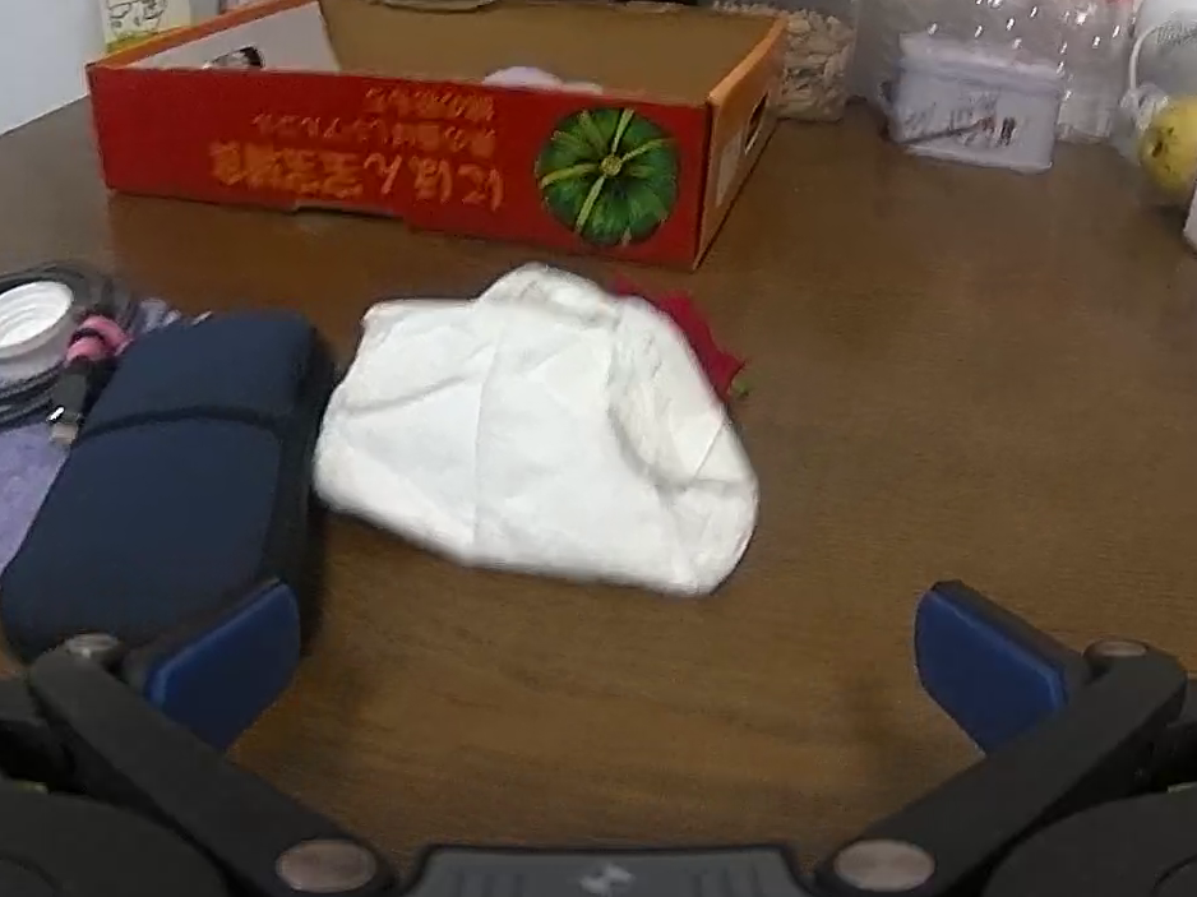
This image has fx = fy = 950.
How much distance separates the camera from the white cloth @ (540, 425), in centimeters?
around 23.9 centimeters
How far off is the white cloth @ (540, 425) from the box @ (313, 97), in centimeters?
around 23.0 centimeters
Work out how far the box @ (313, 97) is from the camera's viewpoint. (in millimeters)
around 390 millimeters
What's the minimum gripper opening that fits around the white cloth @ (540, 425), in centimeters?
around 7.9 centimeters
